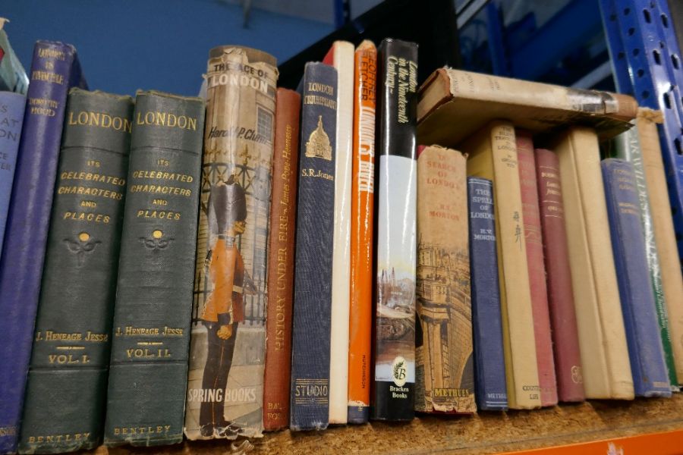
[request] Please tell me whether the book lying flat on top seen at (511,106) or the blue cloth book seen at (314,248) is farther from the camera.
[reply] book lying flat on top
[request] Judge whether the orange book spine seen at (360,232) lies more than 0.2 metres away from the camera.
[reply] yes
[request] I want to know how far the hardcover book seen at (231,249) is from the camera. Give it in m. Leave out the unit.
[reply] 0.407
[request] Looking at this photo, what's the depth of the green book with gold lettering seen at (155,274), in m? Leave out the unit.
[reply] 0.393
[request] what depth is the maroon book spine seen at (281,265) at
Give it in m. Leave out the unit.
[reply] 0.428
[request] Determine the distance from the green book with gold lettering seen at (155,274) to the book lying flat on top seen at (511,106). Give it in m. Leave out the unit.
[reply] 0.279
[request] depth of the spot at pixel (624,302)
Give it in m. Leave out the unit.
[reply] 0.486
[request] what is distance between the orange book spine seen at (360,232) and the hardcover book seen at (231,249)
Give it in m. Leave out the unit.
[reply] 0.088
